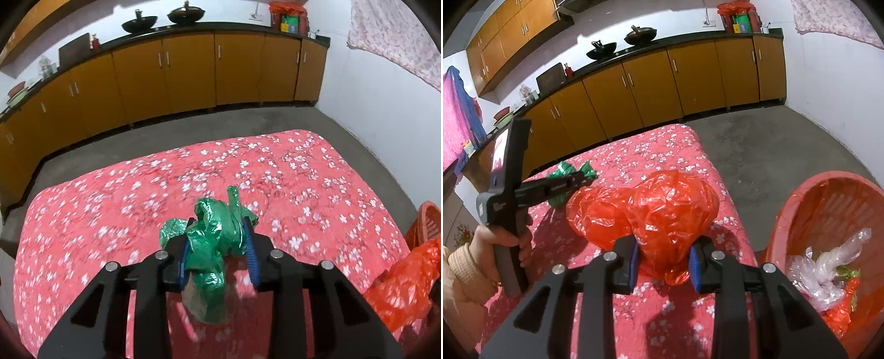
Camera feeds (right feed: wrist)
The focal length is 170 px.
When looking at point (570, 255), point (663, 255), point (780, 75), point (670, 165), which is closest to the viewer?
point (663, 255)

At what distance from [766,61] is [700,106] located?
2.690ft

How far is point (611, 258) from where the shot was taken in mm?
74

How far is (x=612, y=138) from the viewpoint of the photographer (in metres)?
1.614

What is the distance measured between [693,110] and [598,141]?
94.6cm

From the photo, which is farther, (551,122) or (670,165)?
(551,122)

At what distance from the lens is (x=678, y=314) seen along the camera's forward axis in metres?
0.105

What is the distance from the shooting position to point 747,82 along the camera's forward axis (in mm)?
1263

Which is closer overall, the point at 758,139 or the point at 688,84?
the point at 758,139

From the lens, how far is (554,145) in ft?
5.040

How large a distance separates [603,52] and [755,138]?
1483mm

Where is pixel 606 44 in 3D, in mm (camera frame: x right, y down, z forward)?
(-511, -1194, 1123)

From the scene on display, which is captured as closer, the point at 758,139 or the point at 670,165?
the point at 670,165

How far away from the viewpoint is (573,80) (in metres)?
1.163

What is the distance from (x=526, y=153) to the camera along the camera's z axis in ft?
5.082

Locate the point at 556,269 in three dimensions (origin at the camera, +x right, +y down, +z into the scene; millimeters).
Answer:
(-50, 42, 61)

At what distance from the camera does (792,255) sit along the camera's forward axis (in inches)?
8.15

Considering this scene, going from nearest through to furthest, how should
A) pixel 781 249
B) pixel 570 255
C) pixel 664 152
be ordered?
pixel 781 249 < pixel 570 255 < pixel 664 152

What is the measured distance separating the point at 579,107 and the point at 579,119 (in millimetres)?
117

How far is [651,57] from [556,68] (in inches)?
48.61

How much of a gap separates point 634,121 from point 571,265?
147.1 centimetres

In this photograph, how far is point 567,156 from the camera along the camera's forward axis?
1670 millimetres

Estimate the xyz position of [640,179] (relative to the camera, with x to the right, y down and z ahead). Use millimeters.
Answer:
(-33, 1, 248)
